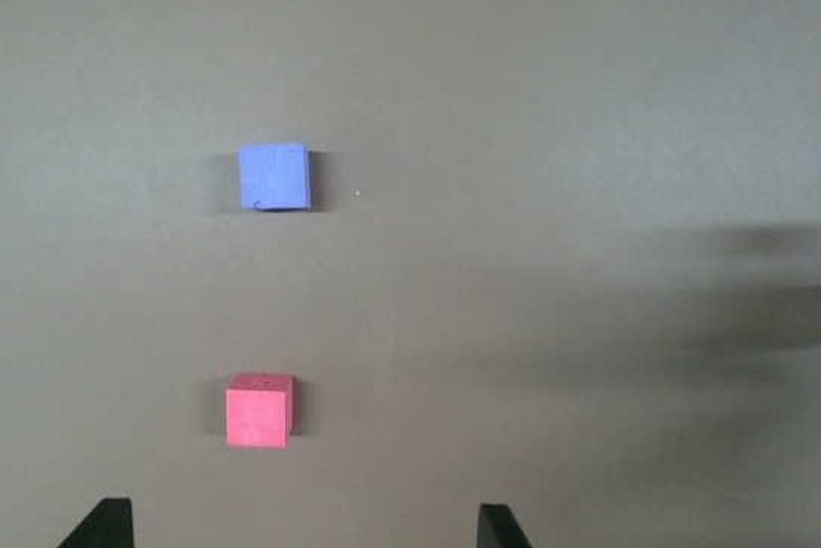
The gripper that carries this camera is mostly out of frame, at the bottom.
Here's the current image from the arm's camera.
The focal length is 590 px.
how much further forward from the jaw tips to the purple cube at (275, 172)
[A] 40.1 cm [B] 22.2 cm
[A] 40.1 cm

how much further forward from the jaw tips to the red-pink cube at (258, 399)
[A] 41.5 cm [B] 89.8 cm
[A] 41.5 cm

Report the purple cube at (275, 172)'s offset above or below the gripper's aim line in the gripper's frame.
[A] 16.2 cm down [B] 16.2 cm up
[B] 16.2 cm up

From the wrist camera view, is the purple cube at (275, 172) on the gripper's left side?
[A] Yes [B] No
[A] Yes

